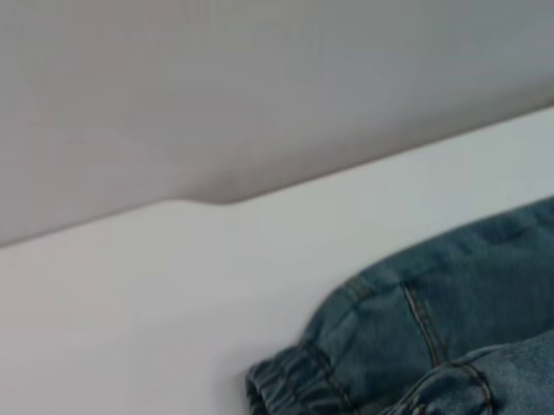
The spot at (423, 251) and the spot at (398, 140): which one is nearer to the camera? -> The spot at (423, 251)
If I'm looking through this camera, how far away is the spot at (505, 193)? Answer in mm. -> 397 mm
Under 300 mm from the camera, the spot at (396, 48)? Reply YES or NO. -> NO
Please report the distance between the lens and the spot at (470, 81). Answer in mm. -> 446 mm
What is the direct line distance between the spot at (423, 251) and the spot at (398, 140)? Answer in mm. -> 140 mm
How far is the spot at (465, 202) from the spot at (505, 193)? Answer in mm. -> 32 mm
The spot at (465, 202) is how far from the camera? Answer in mm. -> 393 mm
Not the pixel distance, the real one: how far is the spot at (470, 81) from the spot at (396, 48)? Answer in mm. -> 92 mm
